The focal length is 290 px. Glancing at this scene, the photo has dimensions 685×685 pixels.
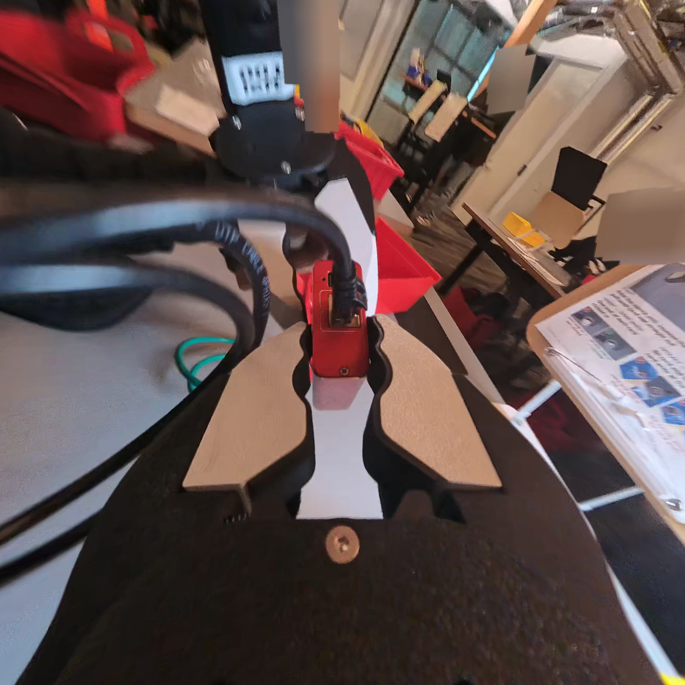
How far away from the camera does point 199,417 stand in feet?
0.258

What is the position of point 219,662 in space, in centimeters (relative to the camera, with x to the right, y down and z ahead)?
(-1.6, 4.2, 3.8)

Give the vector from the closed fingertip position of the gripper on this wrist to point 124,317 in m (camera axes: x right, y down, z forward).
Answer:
(-0.245, -0.020, 0.180)

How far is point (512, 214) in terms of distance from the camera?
2.187m

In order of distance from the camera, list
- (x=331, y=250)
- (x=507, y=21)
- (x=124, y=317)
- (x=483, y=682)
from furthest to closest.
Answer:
(x=507, y=21), (x=124, y=317), (x=331, y=250), (x=483, y=682)

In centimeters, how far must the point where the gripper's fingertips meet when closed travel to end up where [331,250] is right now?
5.3

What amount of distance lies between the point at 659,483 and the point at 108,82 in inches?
54.14

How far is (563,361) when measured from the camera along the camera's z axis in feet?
1.252

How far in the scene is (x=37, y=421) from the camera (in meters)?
0.234

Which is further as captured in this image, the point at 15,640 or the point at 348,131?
the point at 348,131

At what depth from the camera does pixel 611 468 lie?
1.717 metres

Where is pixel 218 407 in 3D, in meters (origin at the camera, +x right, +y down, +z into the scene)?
(-0.035, 0.018, 0.081)

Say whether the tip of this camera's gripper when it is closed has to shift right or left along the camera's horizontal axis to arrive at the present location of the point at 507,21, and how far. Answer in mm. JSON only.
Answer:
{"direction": "right", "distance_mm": 2366}

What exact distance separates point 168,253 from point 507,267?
200.2 cm

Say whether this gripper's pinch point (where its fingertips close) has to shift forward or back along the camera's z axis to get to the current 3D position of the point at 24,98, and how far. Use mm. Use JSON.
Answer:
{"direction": "forward", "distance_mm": 403}

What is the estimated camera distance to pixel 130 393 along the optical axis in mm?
279

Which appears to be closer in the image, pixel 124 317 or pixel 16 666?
pixel 16 666

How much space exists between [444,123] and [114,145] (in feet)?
8.657

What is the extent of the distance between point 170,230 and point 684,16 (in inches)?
208.41

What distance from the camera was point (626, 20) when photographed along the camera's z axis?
2.849 meters

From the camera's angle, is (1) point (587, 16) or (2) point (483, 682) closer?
(2) point (483, 682)

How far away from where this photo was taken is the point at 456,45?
460.1cm

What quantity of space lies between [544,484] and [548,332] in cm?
44.1

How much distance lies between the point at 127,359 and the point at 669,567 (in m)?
2.363

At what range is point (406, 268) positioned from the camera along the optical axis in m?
0.619

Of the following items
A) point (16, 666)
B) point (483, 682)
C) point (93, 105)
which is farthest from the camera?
point (93, 105)

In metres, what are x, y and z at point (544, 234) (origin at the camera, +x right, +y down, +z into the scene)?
(1.307, -0.698, 1.859)
